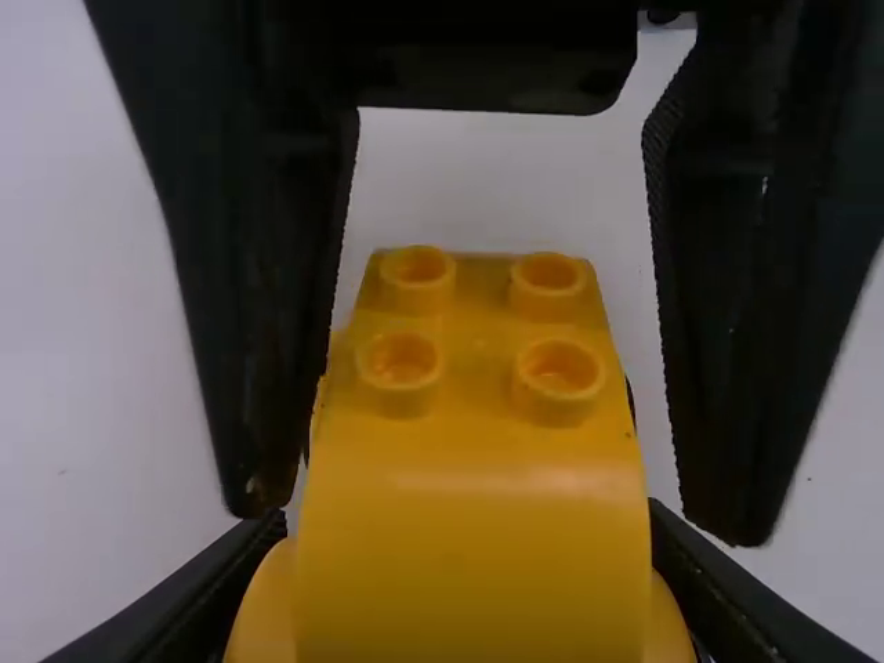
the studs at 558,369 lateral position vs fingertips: Right: 1.1cm
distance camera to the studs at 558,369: 5.9cm
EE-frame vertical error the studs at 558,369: Up: 4.4cm
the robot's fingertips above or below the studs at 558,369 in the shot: Below
